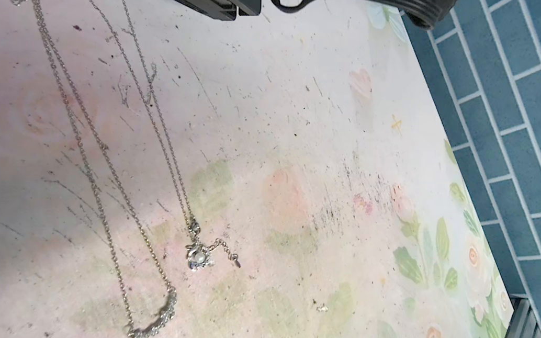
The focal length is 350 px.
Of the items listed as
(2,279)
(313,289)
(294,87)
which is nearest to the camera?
(2,279)

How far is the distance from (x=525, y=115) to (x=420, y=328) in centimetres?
30.7

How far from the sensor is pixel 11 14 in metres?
0.199

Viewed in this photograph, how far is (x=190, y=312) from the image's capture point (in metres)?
0.214

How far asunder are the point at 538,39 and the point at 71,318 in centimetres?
52.3

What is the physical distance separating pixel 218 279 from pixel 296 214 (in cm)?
7.7

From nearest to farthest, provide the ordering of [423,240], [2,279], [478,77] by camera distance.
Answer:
[2,279] < [423,240] < [478,77]

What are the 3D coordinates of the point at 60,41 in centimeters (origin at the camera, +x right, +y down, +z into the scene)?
(-11.0, -6.4, 20.9)

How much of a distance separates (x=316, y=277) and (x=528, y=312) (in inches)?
17.59

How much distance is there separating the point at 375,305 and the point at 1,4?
1.032ft

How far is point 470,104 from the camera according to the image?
0.477 metres

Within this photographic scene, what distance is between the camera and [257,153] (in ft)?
0.877

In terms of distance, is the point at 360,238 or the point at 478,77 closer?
the point at 360,238

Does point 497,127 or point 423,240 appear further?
point 497,127

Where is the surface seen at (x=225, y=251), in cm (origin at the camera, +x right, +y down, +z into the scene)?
(-2.7, 5.0, 23.5)

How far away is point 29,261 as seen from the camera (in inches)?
7.10

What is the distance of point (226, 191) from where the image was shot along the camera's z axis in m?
0.245

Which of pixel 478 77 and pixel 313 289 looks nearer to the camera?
pixel 313 289

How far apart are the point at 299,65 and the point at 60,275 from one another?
8.85 inches

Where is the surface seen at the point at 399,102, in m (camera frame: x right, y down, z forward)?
(0.157, -0.074, 0.405)

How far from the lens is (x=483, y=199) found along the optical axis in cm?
50.7

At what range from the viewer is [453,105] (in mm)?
497

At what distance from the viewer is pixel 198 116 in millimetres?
246
